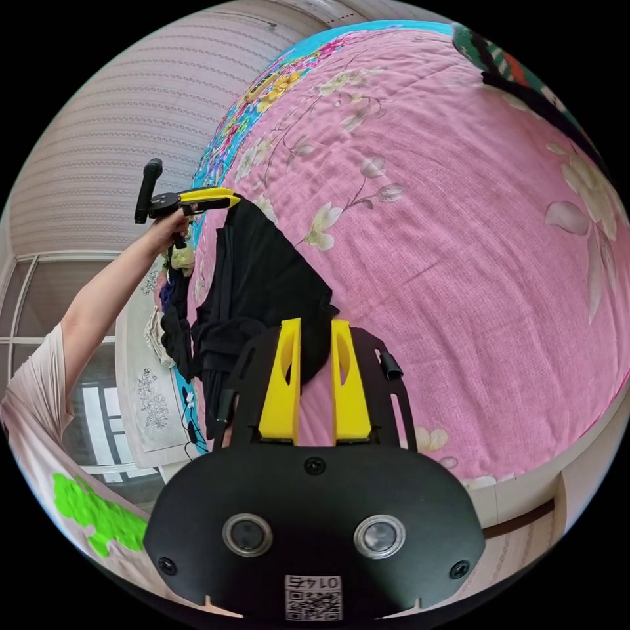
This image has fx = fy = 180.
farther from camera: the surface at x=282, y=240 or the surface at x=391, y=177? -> surface at x=282, y=240
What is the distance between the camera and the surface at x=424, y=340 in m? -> 0.154
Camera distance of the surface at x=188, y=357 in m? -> 0.840
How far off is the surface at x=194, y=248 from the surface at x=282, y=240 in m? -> 0.818
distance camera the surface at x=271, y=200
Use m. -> 0.322
